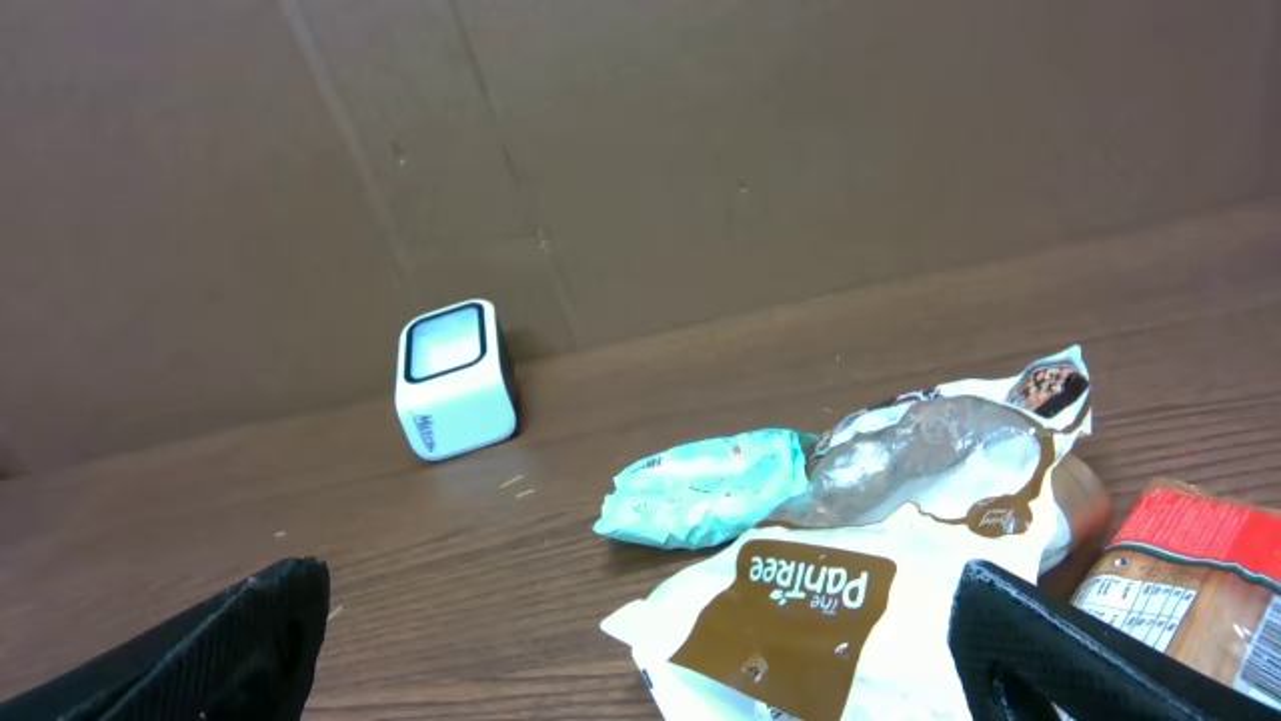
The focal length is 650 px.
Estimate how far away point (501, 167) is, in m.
0.59
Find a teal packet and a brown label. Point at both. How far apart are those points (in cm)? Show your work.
Teal packet: at (705, 489), depth ≈ 36.8 cm
Brown label: at (781, 631), depth ≈ 23.1 cm
Offset in the image plane ≈ 2.6 cm
Depth offset = 36.8 − 23.1 = 13.7 cm
Distance = √(offset in the image plane² + depth offset²) = √(2.6² + 13.7²) = 13.9 cm
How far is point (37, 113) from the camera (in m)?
0.62
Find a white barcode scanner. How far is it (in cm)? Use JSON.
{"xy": [455, 373], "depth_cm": 52.6}
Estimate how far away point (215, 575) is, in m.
0.48
